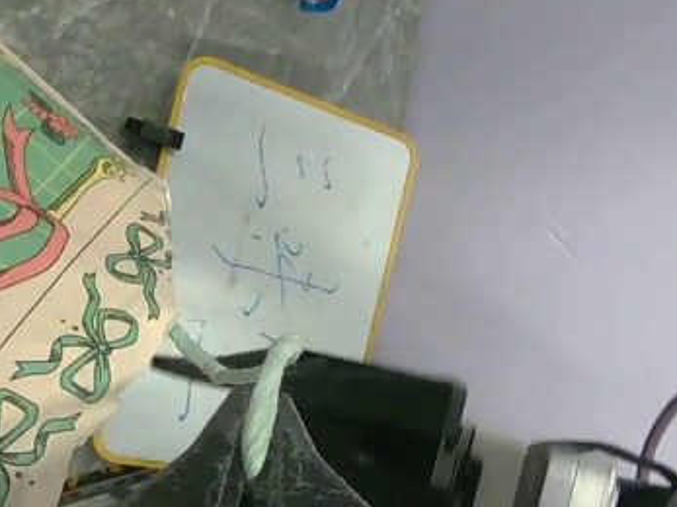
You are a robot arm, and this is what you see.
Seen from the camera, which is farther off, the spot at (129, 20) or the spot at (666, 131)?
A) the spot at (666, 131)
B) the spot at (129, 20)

A)

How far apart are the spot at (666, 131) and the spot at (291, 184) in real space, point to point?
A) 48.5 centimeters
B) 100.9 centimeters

A)

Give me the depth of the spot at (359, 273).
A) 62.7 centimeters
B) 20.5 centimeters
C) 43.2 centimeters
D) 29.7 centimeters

A)

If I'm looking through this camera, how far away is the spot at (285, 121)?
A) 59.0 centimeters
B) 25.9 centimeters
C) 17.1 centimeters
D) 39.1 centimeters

A)

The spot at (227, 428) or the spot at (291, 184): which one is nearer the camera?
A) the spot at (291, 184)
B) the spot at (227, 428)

B)

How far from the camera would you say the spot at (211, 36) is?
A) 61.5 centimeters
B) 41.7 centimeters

A)

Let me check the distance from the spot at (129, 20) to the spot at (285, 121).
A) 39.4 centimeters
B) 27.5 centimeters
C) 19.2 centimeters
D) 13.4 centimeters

D)

